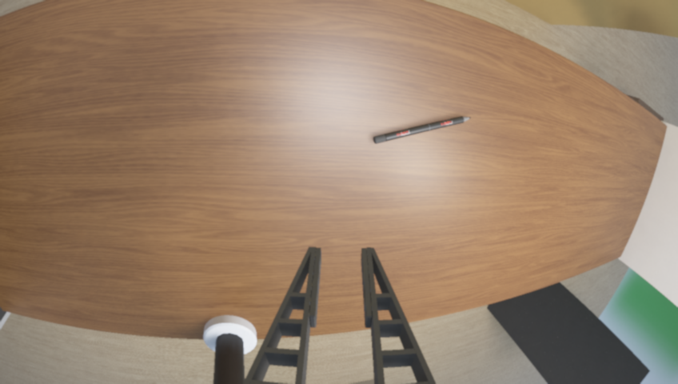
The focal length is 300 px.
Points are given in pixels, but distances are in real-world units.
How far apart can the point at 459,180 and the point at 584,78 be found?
0.353 metres

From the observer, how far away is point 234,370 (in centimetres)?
36.2

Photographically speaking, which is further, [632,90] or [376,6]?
[632,90]

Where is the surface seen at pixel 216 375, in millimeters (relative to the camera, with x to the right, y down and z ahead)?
(-175, 262, 349)

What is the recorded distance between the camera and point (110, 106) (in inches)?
10.70

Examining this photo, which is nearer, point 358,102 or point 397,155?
point 358,102

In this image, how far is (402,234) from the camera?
0.442 meters

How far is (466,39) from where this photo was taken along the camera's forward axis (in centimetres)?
34.0

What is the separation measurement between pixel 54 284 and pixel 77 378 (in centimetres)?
212.6

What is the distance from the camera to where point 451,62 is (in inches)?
13.74

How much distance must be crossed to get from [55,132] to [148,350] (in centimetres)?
161.8

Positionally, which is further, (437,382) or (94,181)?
(437,382)

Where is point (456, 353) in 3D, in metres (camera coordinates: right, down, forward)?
(0.929, 1.268, 2.013)

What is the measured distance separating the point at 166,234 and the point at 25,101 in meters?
0.280

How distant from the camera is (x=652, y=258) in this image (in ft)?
2.151

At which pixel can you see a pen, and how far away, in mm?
(419, 129), 368 mm

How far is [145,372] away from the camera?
1386 millimetres

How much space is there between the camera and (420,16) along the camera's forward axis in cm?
31.6
